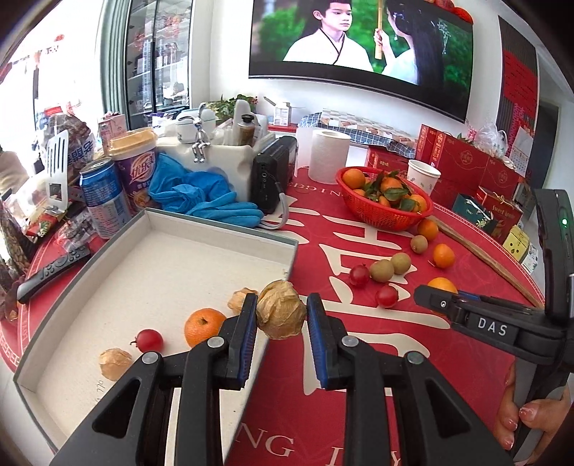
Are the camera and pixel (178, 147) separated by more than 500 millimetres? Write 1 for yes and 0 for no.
0
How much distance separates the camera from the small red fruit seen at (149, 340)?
14.1 centimetres
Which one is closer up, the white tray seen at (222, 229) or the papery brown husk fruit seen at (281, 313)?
the papery brown husk fruit
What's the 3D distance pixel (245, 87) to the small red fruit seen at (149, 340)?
205.7 centimetres
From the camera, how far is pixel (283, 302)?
10.4 centimetres
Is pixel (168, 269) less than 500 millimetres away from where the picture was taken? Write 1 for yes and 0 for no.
1
